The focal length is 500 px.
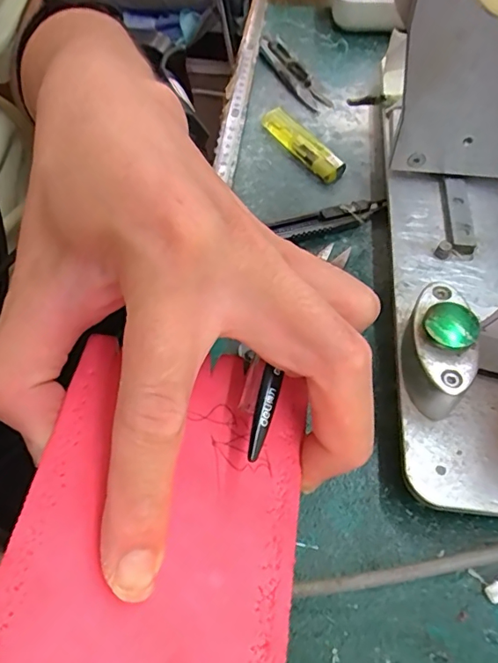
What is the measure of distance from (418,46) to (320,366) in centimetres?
19.0

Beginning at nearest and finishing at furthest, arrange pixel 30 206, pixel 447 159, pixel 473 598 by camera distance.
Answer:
pixel 30 206 → pixel 473 598 → pixel 447 159

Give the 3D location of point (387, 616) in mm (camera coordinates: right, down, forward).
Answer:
(55, 113, 198)

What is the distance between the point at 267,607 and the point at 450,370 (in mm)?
122

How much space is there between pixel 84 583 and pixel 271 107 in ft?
1.159

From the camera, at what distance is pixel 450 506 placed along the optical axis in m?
0.205

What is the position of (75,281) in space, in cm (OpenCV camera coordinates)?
(-5.3, -1.5, 15.3)

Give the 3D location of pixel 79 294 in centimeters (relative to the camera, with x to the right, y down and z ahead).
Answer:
(-5.2, -1.1, 15.4)

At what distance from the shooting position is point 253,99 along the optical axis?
1.293 feet

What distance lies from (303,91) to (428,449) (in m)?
0.304

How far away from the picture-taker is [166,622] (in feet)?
0.432

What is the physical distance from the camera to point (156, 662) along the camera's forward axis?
127mm

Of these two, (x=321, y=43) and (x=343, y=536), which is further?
(x=321, y=43)

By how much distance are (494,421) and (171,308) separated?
0.540 ft

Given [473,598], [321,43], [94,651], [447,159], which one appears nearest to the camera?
[94,651]

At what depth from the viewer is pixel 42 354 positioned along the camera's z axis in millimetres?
155

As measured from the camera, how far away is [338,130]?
1.233 feet

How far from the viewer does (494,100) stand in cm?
26.0

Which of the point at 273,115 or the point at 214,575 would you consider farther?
the point at 273,115

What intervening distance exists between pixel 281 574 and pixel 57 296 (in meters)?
0.105

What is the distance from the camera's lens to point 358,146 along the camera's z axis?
1.197ft

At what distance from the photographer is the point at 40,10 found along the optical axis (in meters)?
0.291

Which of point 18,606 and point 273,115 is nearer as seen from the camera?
point 18,606
